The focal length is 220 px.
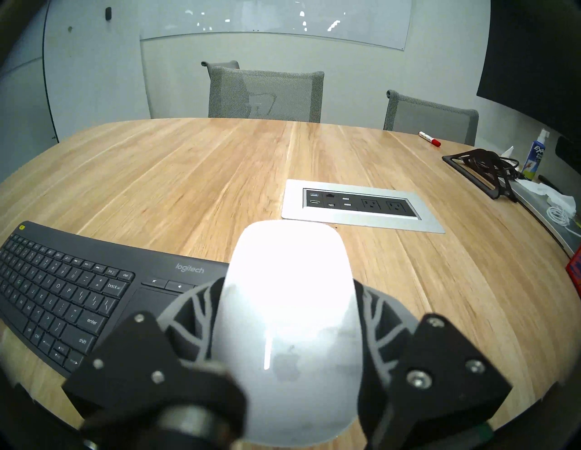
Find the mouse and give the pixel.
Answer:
[289,320]

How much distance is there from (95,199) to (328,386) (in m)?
0.419

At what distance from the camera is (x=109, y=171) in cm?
39.9

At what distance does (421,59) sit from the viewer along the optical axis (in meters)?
1.898

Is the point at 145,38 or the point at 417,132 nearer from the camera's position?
the point at 417,132

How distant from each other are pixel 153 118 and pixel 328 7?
7.438ft

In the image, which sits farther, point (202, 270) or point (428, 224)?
point (428, 224)

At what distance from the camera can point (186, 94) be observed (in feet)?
7.592

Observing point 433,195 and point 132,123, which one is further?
point 132,123

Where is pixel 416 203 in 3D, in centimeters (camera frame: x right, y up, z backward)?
(22.7, 3.0, -37.1)

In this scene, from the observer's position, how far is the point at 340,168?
472 millimetres

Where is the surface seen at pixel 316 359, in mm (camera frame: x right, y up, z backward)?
(11, -53, -79)

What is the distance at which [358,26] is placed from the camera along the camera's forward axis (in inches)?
71.28

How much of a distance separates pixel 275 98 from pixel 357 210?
2.345ft

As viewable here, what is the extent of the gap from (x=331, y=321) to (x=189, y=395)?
0.059 meters

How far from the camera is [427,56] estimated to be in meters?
1.869

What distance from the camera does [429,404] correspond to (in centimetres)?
4.1

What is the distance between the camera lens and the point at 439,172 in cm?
50.8
